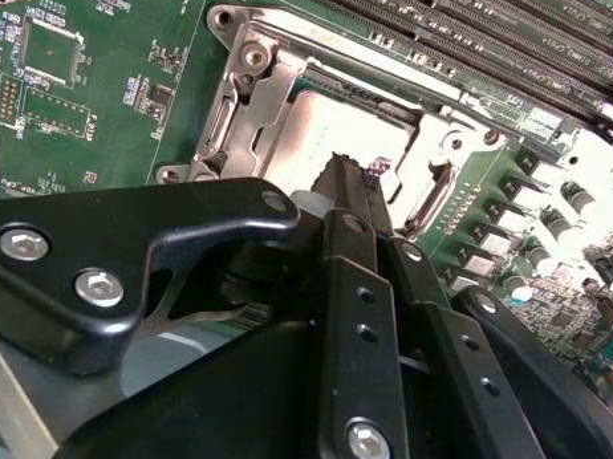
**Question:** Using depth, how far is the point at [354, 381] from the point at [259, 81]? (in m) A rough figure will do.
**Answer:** about 0.11 m

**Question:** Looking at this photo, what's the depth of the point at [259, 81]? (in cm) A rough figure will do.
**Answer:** about 16 cm

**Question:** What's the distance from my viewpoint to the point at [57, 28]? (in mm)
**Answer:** about 154 mm

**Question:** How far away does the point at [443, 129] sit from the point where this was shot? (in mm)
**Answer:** about 166 mm

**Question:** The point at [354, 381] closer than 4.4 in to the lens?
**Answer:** yep

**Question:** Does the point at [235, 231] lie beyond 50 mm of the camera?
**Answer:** yep

